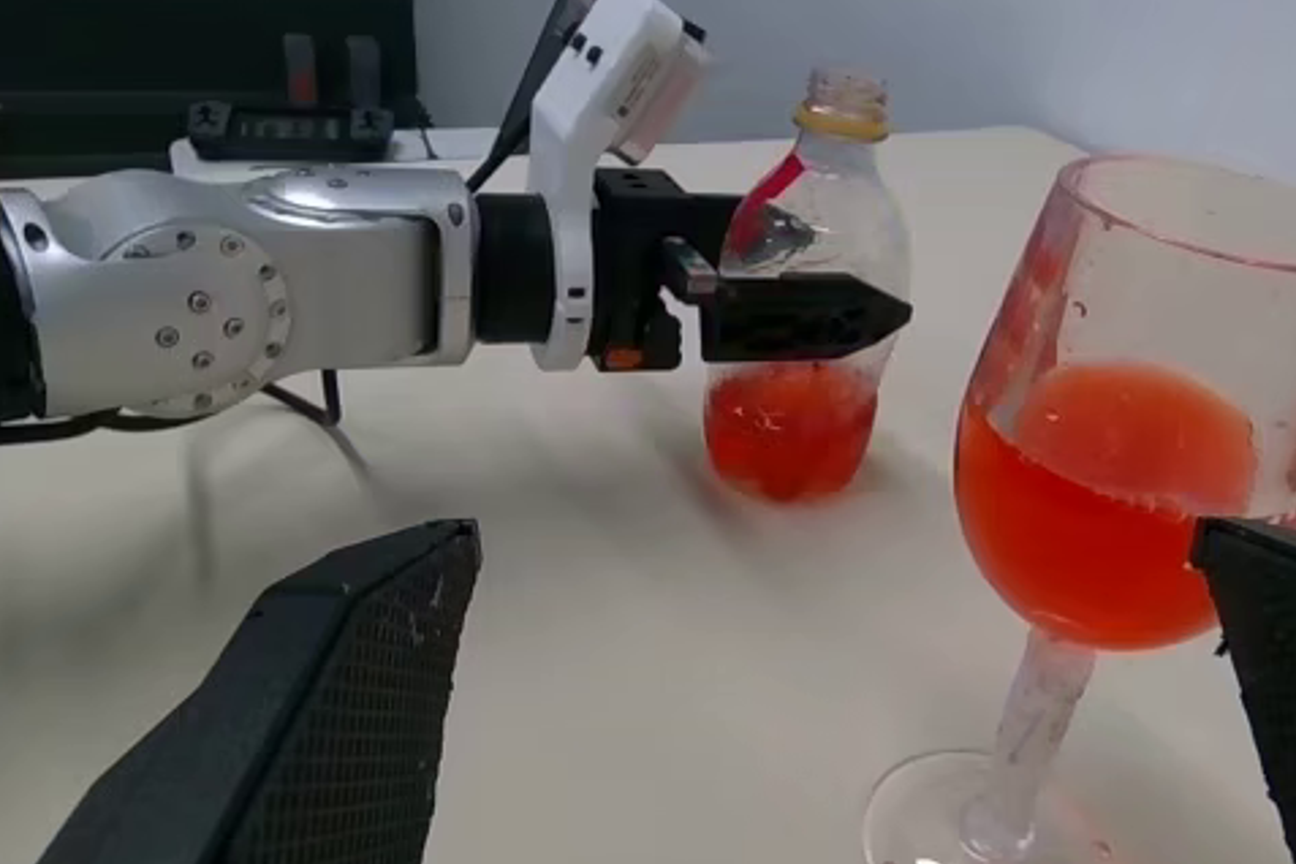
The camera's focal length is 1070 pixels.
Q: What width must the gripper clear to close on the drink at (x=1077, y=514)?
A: 0.053 m
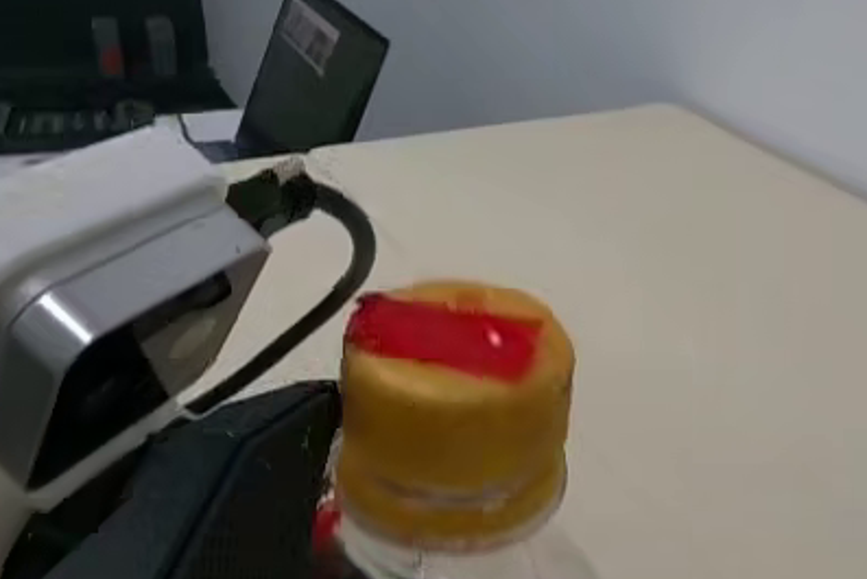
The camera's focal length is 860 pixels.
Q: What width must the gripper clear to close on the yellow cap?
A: 0.028 m
